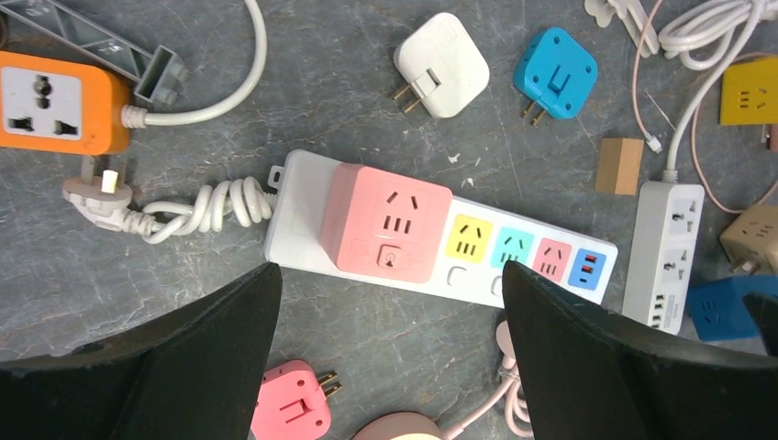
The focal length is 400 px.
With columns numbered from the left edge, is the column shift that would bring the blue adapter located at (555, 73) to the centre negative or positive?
Negative.
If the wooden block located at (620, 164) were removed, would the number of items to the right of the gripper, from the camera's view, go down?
Yes.
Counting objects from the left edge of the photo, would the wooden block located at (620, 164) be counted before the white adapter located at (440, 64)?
No.
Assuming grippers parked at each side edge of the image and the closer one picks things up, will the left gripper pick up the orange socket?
Yes.
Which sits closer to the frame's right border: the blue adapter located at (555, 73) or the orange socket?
The blue adapter.
